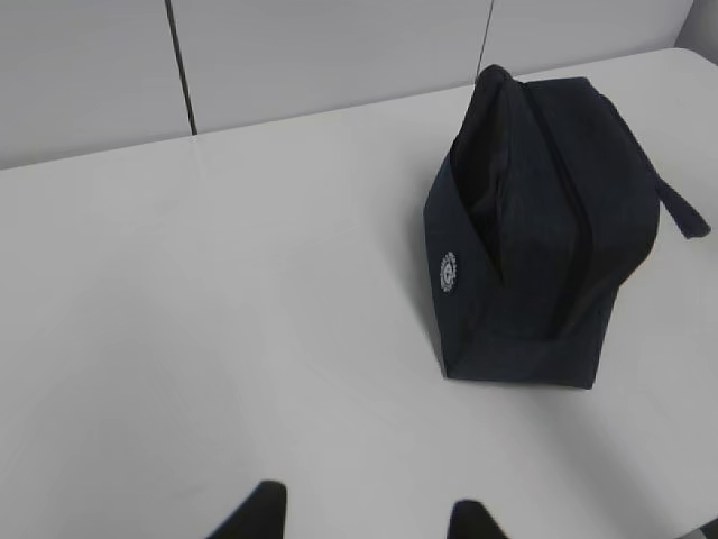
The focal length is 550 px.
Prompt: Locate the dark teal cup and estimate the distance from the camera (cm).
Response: No dark teal cup visible.

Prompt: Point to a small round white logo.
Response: (449, 271)

